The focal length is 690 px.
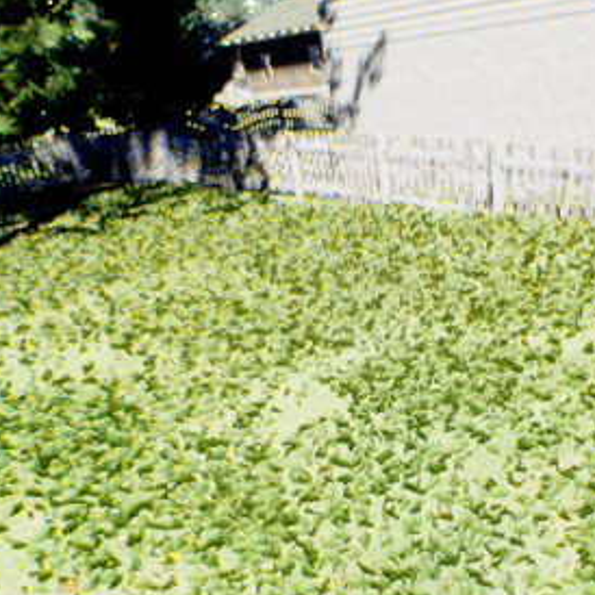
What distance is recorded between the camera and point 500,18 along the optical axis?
12.2m

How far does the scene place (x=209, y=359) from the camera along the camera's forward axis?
7171mm

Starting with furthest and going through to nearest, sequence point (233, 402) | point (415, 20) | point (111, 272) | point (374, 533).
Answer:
point (415, 20)
point (111, 272)
point (233, 402)
point (374, 533)

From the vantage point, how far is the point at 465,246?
9443mm

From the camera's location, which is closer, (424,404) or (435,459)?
(435,459)

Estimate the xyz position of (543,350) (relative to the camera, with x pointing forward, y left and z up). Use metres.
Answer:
(6.06, -2.24, -0.48)

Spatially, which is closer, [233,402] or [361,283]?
[233,402]

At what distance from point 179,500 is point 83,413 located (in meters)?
1.78

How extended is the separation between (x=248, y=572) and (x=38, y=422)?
2990 millimetres

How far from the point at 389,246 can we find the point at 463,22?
17.1 ft

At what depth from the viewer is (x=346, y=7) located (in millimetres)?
14805

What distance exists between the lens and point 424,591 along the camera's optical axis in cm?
349

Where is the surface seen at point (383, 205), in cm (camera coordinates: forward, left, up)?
(1305, -163, 159)

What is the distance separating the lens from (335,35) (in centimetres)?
1525

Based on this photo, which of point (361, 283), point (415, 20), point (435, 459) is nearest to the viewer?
point (435, 459)

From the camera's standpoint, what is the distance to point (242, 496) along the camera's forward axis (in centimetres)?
472

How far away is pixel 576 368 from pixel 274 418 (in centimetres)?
255

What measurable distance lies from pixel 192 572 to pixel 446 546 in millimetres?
1533

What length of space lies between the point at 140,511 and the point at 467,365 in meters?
2.92

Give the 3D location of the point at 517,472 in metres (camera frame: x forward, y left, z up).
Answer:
(4.38, -1.48, -1.17)

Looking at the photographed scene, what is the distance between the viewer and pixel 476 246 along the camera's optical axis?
9.34m

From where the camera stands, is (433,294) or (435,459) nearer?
(435,459)

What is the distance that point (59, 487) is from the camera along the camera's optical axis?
5171 mm
